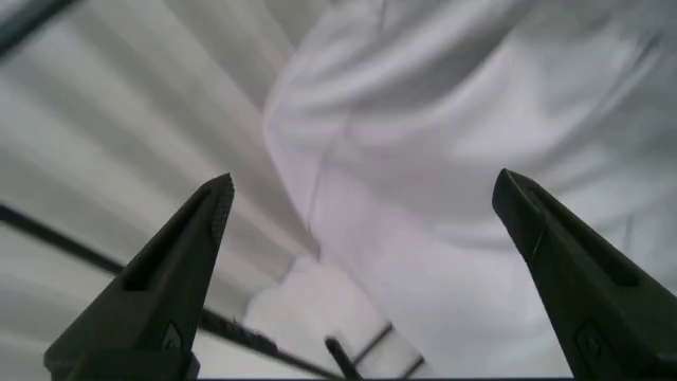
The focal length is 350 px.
How far away from the viewer does the point at (73, 100) sit (metres)?
=> ~0.840 m
How far off is the point at (227, 52) from whoever took this picture (metres)?
=> ~0.977 m
How far does the point at (95, 79) lie from the point of view of this shot (metres)?
=> ~0.834 m
From the camera's point of view, is the point at (141, 215) more than 0.4 m away?
=> Yes
